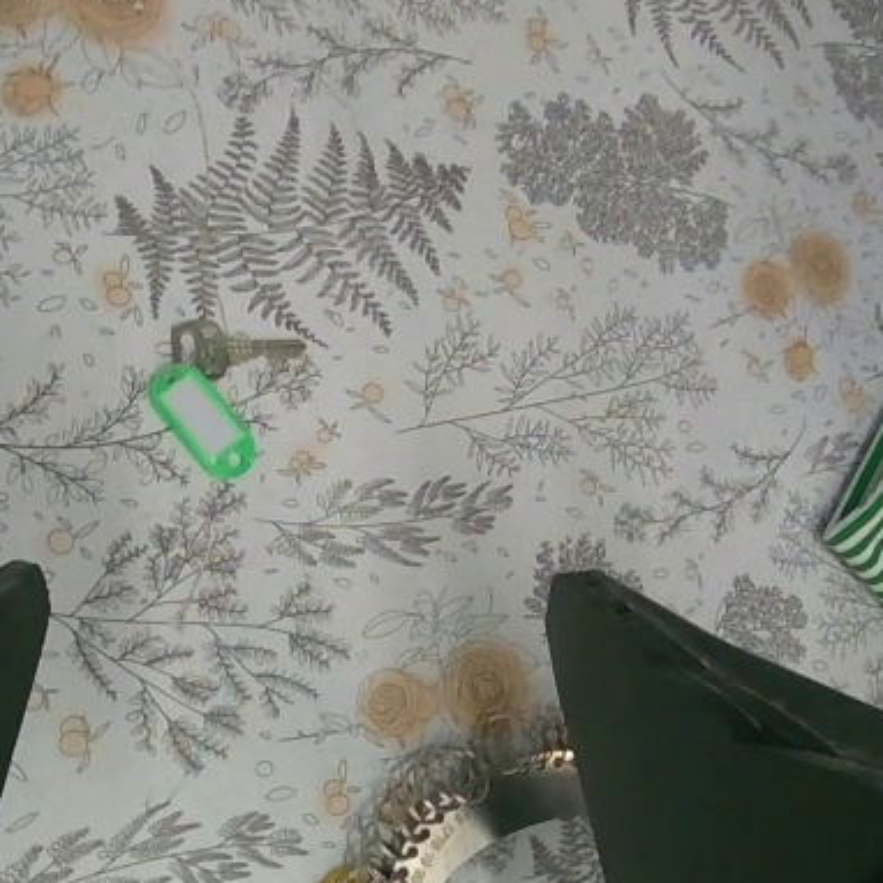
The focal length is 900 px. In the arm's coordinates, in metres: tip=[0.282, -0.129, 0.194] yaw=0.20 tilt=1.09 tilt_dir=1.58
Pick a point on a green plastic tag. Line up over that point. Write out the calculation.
Green plastic tag: at (188, 401)
Going straight down, the gripper lands at: (117, 617)
Error right in the image: about 0.022 m
Error up in the image: about 0.079 m
Image right, in the arm's axes = (cos(yaw), sin(yaw)) = (cos(0.20), sin(0.20)) = (0.980, 0.199)
Image up, in the arm's axes = (-sin(yaw), cos(yaw)) = (-0.199, 0.980)
Move = error right * image right + error up * image up = 0.022 * (0.980, 0.199) + 0.079 * (-0.199, 0.980) = (0.006, 0.082) m
New position = tip + move = (0.282, -0.129) + (0.006, 0.082) = (0.288, -0.047) m
Distance to move = sqrt(0.006^2 + 0.082^2) = 0.082 m
Already lined up (within 0.02 m)? 0.082 >= 0.02, so no
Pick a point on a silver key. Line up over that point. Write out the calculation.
Silver key: at (199, 343)
Going straight down, the gripper lands at: (117, 617)
Error right in the image: about 0.026 m
Error up in the image: about 0.103 m
Image right, in the arm's axes = (cos(yaw), sin(yaw)) = (cos(0.20), sin(0.20)) = (0.980, 0.199)
Image up, in the arm's axes = (-sin(yaw), cos(yaw)) = (-0.199, 0.980)
Move = error right * image right + error up * image up = 0.026 * (0.980, 0.199) + 0.103 * (-0.199, 0.980) = (0.005, 0.106) m
New position = tip + move = (0.282, -0.129) + (0.005, 0.106) = (0.287, -0.023) m
Distance to move = sqrt(0.005^2 + 0.106^2) = 0.106 m
Already lined up (within 0.02 m)? 0.106 >= 0.02, so no
